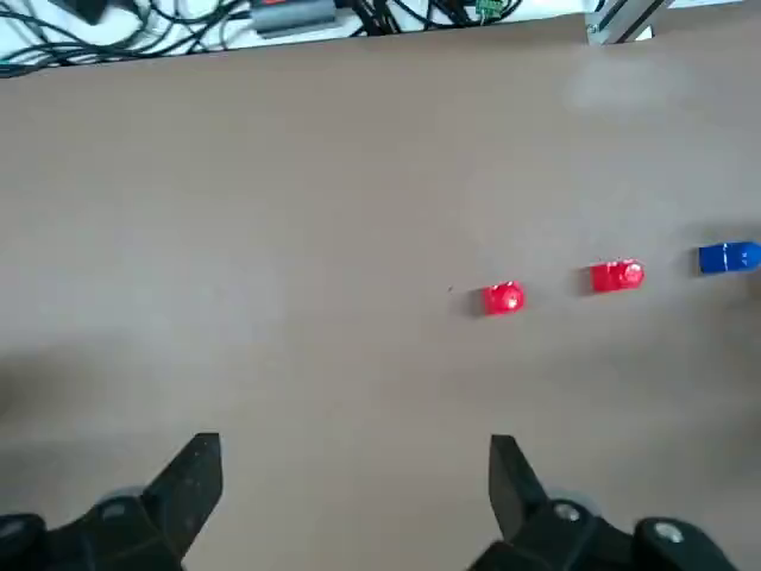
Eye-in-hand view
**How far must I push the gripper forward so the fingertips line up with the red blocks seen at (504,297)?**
The red blocks seen at (504,297) is 32.4 centimetres ahead.

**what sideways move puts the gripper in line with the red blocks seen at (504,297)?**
Maybe 12.8 centimetres right.

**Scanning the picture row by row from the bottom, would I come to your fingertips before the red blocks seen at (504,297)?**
Yes.

